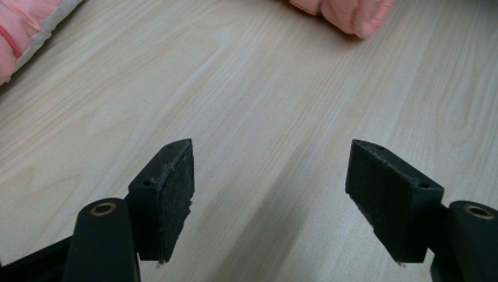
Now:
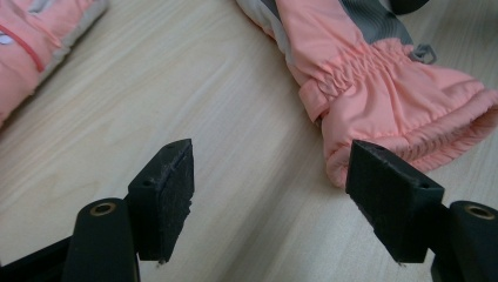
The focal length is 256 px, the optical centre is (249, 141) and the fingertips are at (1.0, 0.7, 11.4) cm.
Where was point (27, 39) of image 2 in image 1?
[2, 21]
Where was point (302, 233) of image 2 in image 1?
[298, 229]
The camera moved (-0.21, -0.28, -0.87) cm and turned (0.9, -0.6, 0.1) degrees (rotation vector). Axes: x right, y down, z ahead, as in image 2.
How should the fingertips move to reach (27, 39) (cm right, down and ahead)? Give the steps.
Match in image 1: (2, 21)
Lens distortion: small, but the point shifts too little to triangulate reliably
Depth by eye ≈ 14.4 cm
Right of the camera = (x − centre x) × depth ÷ focal length = (27 − 249) × 14.4 ÷ 256 = -12.5 cm
Down from the camera = (y − centre y) × depth ÷ focal length = (39 − 141) × 14.4 ÷ 256 = -5.7 cm
Offset = (right, down, depth) − fingertips = (-12.5, -5.7, 14.4) − (1.0, 0.7, 11.4) = (-13.5, -6.4, 3.0) cm
Between the fingers? no
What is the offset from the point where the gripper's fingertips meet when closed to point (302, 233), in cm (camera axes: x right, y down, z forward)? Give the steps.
Match in image 1: (298, 229)
Lens distortion: small
Corrected for the turn = (298, 229) rotated by (-0.9, 0.6, -0.1) degrees = (301, 234)
Disparity in x = 301 − 302 = -1 px, too small to triangulate
Depth by eye ≈ 13.5 cm
Right of the camera = (x − centre x) × depth ÷ focal length = (302 − 249) × 13.5 ÷ 256 = 2.8 cm
Down from the camera = (y − centre y) × depth ÷ focal length = (233 − 141) × 13.5 ÷ 256 = 4.9 cm
Offset = (right, down, depth) − fingertips = (2.8, 4.9, 13.5) − (1.0, 0.7, 11.4) = (1.8, 4.2, 2.1) cm
Between the fingers? no
